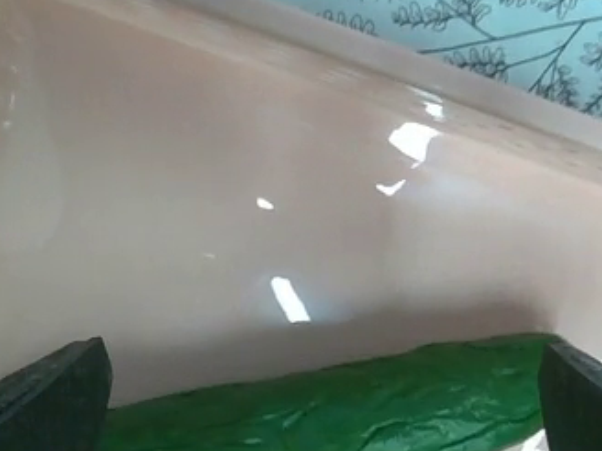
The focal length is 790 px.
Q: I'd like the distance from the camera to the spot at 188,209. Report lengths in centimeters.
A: 22.8cm
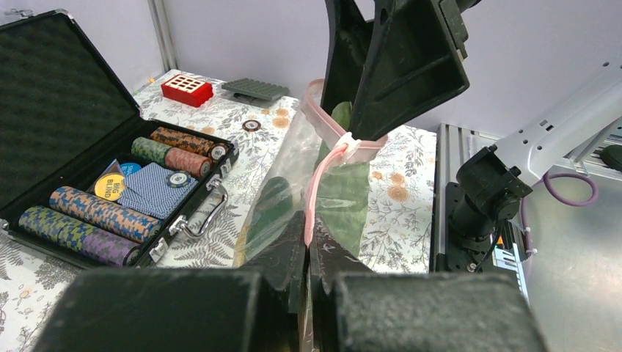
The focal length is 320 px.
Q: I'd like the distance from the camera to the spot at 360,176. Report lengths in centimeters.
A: 20.1cm
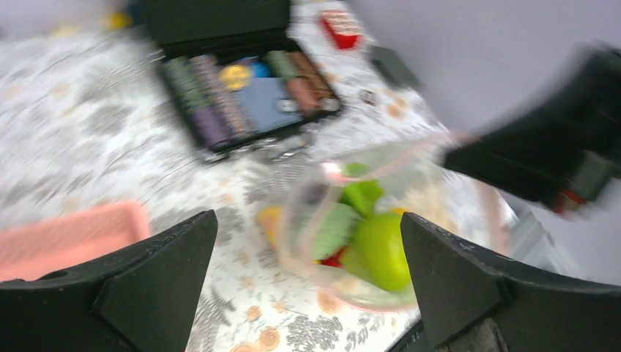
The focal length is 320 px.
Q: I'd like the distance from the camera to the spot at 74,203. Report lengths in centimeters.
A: 41.4cm
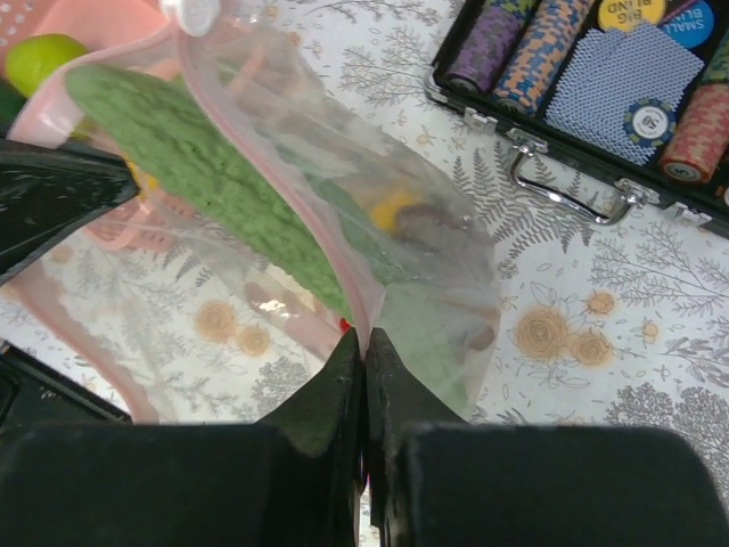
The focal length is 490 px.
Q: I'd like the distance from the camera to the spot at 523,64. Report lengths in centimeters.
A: 39.8cm
